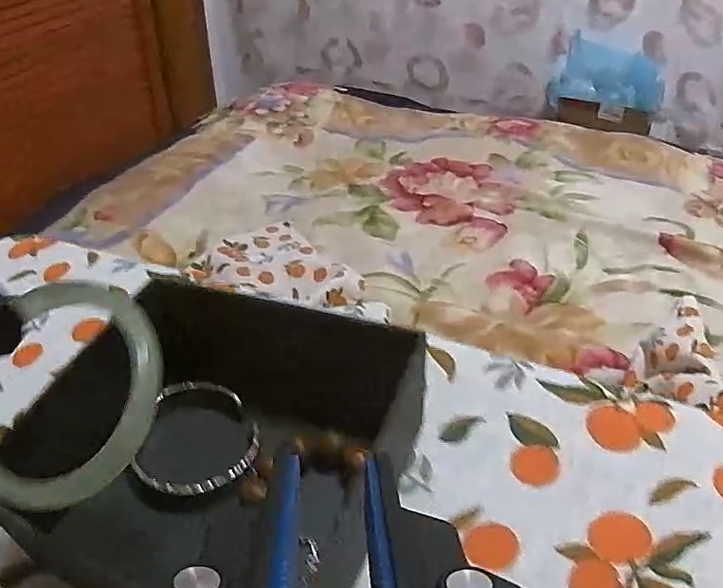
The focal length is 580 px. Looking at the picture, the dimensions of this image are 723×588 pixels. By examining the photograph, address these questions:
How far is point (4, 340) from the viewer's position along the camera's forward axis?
0.16 meters

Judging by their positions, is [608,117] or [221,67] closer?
[608,117]

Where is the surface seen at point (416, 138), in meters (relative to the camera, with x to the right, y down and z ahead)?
(0.123, -0.343, 1.262)

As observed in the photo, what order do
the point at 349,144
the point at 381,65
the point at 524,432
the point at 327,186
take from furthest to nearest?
the point at 381,65
the point at 349,144
the point at 327,186
the point at 524,432

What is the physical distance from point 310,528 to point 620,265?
0.78m

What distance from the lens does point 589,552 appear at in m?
0.20

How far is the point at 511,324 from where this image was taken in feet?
2.39

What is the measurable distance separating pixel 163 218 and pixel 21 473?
0.79 meters

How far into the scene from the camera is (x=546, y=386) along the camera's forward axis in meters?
0.26

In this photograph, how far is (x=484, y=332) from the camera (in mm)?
717

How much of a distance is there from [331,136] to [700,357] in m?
0.96

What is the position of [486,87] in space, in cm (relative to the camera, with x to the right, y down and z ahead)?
(44.5, -72.9, 194.7)

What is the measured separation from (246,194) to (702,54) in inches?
61.08

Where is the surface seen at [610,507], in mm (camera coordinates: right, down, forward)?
(102, 85, 211)

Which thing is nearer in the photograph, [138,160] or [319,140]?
[138,160]

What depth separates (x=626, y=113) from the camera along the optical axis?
1.64 m

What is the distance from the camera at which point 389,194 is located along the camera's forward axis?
1.05 meters

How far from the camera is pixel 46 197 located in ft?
3.36

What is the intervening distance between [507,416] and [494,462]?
0.03m

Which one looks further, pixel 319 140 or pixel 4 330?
pixel 319 140

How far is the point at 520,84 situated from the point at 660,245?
1.19 m

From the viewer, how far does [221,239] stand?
0.91m

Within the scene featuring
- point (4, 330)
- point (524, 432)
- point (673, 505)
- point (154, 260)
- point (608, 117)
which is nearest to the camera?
point (4, 330)
